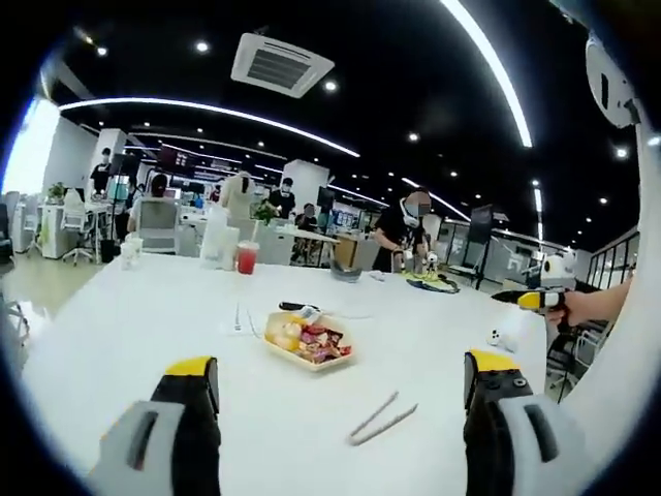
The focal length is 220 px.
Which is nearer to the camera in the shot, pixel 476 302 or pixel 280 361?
pixel 280 361

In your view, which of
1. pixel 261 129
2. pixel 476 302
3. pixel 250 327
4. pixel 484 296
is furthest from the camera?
pixel 261 129

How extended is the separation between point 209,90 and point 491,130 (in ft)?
13.990

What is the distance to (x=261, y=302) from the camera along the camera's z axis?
2.017 ft

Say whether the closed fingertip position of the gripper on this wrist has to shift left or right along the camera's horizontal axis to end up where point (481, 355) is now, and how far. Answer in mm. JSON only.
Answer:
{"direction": "right", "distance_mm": 77}

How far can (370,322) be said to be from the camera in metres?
0.646

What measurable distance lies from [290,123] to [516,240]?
6.448m

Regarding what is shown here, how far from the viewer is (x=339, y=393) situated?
0.319 m

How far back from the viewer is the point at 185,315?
0.409 meters

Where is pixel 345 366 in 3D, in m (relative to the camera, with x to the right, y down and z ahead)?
(0.017, 0.223, 0.402)

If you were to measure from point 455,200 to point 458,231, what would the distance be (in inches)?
38.67

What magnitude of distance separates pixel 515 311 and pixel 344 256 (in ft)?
13.760

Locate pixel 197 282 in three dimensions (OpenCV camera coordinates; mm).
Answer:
(-459, 88, 610)

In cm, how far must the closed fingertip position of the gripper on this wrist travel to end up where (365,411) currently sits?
25.7

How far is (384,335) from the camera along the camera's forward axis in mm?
578

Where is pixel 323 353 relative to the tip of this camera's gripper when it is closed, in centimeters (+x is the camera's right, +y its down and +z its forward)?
(-2.3, 13.5, 25.9)

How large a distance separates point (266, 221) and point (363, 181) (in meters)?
3.870

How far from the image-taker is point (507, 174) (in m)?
3.078

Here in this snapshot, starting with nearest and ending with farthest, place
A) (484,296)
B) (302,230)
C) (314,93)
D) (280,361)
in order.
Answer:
(280,361) < (484,296) < (314,93) < (302,230)

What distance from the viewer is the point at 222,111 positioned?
2648 millimetres

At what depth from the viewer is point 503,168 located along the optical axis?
2985 mm

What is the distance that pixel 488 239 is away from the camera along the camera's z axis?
1.613m

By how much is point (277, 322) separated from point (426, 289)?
105.2cm

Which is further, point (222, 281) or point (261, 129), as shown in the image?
point (261, 129)

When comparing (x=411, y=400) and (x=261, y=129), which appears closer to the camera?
(x=411, y=400)

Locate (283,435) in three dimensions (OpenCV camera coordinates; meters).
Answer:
(-0.070, 0.234, 0.206)

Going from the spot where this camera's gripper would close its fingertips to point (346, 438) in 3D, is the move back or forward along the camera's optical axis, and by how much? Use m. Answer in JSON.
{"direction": "forward", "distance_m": 0.097}
